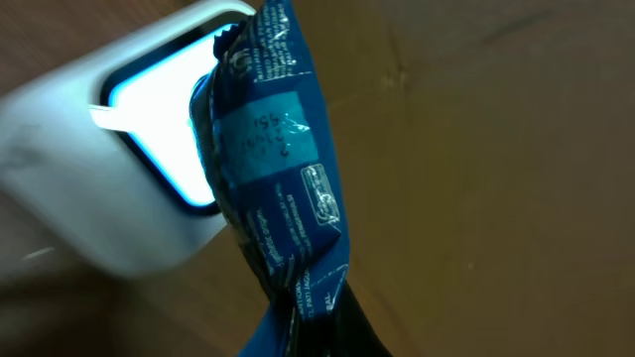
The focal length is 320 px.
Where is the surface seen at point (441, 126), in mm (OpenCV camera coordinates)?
(90, -36, 228)

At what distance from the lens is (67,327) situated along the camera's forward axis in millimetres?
155

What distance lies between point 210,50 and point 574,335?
39.2 cm

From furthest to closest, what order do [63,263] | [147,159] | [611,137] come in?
[611,137], [63,263], [147,159]

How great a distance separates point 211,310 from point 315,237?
0.548ft

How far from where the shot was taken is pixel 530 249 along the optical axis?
0.860 feet

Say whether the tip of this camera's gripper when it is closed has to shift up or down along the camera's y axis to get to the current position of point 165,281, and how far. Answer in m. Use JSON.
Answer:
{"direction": "down", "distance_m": 0.028}

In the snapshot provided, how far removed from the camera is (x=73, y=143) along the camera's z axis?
4.87 inches

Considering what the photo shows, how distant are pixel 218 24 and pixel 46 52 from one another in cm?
10.0

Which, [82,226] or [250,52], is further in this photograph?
[82,226]

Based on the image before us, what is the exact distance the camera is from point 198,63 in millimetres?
145

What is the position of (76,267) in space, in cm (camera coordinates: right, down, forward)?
(-12.0, 4.6, 16.1)

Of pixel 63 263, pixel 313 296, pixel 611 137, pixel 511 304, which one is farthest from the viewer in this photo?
pixel 511 304

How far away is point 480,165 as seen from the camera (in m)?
0.235

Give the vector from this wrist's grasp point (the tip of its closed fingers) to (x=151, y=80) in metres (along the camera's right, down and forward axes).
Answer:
(-0.068, -0.075, 0.039)

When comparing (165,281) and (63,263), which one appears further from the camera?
(165,281)

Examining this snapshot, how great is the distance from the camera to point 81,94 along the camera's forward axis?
0.121 m

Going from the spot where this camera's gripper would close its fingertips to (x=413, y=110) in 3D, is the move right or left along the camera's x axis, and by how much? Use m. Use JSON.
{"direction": "right", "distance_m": 0.071}

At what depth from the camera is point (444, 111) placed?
221 millimetres

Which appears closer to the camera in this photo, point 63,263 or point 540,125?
point 63,263

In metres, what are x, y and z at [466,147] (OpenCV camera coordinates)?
(0.109, -0.021, 0.231)

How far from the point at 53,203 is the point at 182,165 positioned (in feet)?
0.227

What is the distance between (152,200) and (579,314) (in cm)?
35.7

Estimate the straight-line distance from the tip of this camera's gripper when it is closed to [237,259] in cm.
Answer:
15.1

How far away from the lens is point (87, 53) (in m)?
0.184

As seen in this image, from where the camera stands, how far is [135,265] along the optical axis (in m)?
0.170

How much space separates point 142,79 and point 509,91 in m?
0.202
